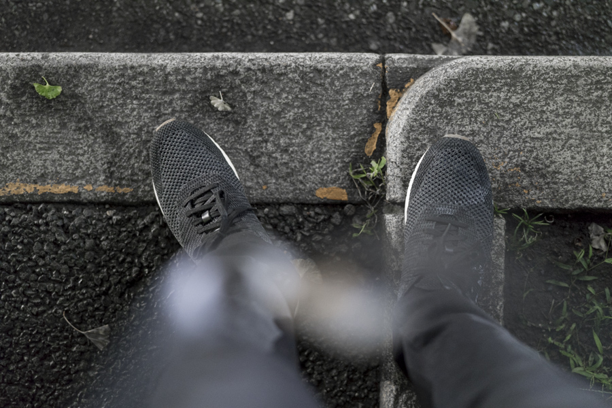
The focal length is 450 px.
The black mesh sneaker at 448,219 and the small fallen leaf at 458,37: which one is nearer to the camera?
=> the black mesh sneaker
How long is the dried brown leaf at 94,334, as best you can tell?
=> 6.7 centimeters
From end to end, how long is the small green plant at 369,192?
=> 10.1 centimeters
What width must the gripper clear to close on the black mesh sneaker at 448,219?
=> 11.0 centimeters
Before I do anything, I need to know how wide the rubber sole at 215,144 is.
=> 10.4 centimeters
